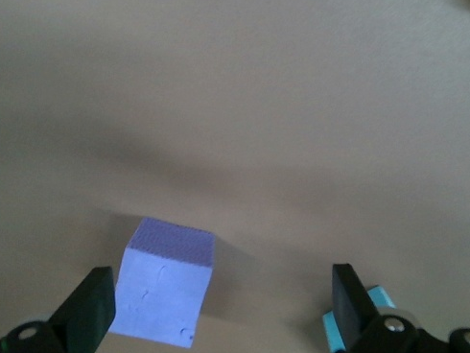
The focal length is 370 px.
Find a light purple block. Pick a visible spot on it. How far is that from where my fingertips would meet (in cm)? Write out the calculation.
Where the fingertips would meet: at (224, 270), depth ≈ 16.4 cm
Light purple block: at (168, 258), depth ≈ 23.5 cm
Ahead = object depth - fingertip depth = 23.5 - 16.4 = 7.1 cm
Right of the fingertips ≈ -4.0 cm
Down from the fingertips ≈ 1.9 cm
Distance = √(ahead² + right² + down²) = √(7.1² + (-4.0)² + 1.9²) = 8.4 cm
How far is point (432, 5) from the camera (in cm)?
25.4
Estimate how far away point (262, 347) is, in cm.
33.5
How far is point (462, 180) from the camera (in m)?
0.292
